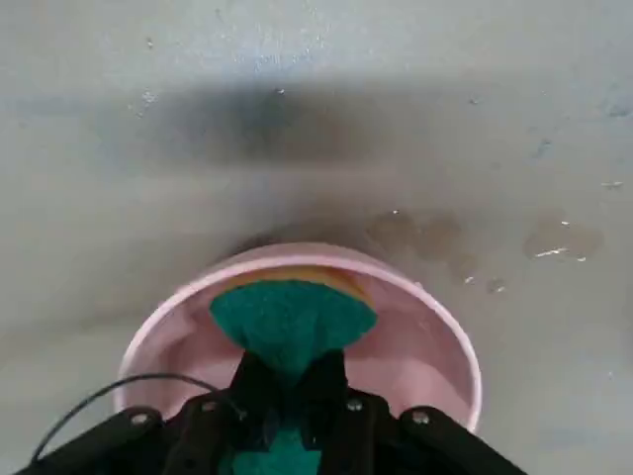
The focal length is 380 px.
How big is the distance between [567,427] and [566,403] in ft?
0.07

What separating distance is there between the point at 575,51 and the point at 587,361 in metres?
0.16

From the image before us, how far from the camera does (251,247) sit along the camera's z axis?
0.17 meters

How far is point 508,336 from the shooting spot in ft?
0.66

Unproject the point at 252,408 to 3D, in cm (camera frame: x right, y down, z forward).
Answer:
(-1.9, 4.7, 10.7)

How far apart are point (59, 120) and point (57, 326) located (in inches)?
3.91

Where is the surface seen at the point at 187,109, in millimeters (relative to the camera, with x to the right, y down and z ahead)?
(-53, -53, 152)

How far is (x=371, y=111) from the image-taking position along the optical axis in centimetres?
15.5

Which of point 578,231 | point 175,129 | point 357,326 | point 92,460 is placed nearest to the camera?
point 92,460

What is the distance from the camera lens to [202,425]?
0.09 m

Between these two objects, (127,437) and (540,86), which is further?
(540,86)

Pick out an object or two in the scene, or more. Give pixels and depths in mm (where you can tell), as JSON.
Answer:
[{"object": "pink bowl", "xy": [451, 340]}, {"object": "sponge", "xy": [291, 316], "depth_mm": 129}]

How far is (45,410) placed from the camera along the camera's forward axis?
20.4cm

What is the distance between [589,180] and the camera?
0.17 meters

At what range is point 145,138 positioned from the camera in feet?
0.51

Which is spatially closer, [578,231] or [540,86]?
[540,86]

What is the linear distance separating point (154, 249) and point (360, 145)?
0.337 feet

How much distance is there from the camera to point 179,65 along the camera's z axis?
145 millimetres
